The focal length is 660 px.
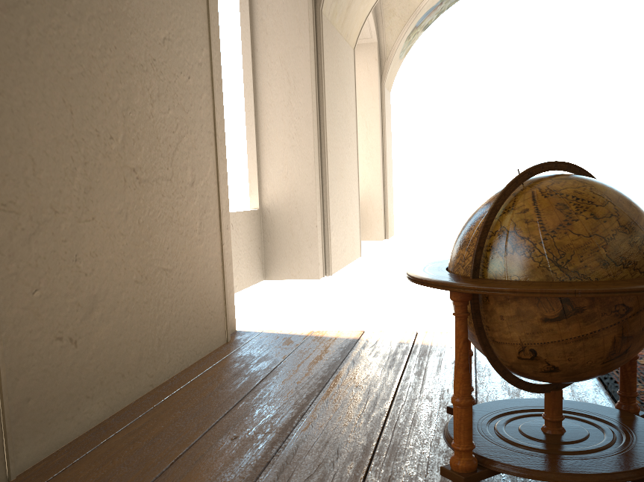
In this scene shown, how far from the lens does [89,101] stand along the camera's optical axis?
4023 millimetres

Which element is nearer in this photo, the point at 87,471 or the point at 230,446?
the point at 87,471

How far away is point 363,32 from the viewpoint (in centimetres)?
1749

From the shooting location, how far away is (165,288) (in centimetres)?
492

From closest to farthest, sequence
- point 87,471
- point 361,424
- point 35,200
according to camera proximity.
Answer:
point 87,471 → point 35,200 → point 361,424

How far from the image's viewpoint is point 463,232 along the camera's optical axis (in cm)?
288

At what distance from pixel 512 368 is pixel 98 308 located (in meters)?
2.51

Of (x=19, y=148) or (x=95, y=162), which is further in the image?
(x=95, y=162)

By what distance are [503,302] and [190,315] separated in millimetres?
3306

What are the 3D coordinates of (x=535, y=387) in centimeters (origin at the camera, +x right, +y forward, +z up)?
(93, 287, -64)

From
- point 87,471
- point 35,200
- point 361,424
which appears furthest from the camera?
point 361,424

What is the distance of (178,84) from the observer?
5274 mm

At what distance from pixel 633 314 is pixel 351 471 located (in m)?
1.49

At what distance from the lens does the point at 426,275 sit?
9.20ft

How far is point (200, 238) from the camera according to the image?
5601 millimetres

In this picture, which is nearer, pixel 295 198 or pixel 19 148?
pixel 19 148

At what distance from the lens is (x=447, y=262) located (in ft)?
10.7

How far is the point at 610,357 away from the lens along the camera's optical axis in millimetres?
2589

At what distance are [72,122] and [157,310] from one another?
1554 mm

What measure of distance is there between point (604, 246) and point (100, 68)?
314 centimetres

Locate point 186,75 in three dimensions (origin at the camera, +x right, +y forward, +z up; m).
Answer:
(-1.10, 5.44, 1.35)

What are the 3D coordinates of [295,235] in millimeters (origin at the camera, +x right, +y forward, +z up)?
(-412, 10414, 80)

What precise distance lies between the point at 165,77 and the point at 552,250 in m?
3.50
